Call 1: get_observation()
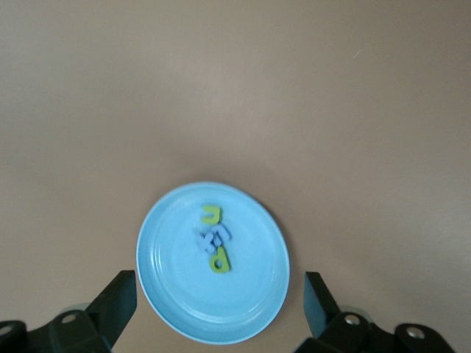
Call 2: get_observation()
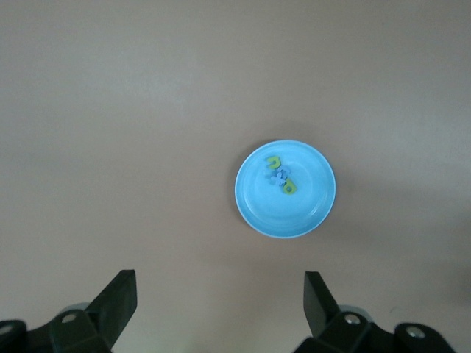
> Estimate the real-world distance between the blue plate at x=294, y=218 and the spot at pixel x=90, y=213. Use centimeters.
The real-world distance between the blue plate at x=294, y=218 and the spot at pixel x=90, y=213 is approximately 43.5 cm.
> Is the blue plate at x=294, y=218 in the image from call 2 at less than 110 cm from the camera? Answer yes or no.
yes
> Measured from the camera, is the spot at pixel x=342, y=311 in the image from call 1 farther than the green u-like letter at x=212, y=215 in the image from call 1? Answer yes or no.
no
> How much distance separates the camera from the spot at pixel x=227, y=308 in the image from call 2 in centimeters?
The estimated depth of the spot at pixel x=227, y=308 in the image from call 2 from the camera is 64.8 cm.
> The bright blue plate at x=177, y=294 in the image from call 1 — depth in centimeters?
The depth at the bright blue plate at x=177, y=294 in the image from call 1 is 37.8 cm.
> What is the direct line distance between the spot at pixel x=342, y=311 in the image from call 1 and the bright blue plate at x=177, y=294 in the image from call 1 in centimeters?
Taking depth into account, the spot at pixel x=342, y=311 in the image from call 1 and the bright blue plate at x=177, y=294 in the image from call 1 are 30.9 cm apart.
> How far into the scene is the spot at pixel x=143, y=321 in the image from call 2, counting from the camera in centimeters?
Along the camera's viewing axis, the spot at pixel x=143, y=321 in the image from call 2 is 66.0 cm out.
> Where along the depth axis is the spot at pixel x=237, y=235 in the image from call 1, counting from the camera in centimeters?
The spot at pixel x=237, y=235 in the image from call 1 has a depth from the camera of 35.5 cm.
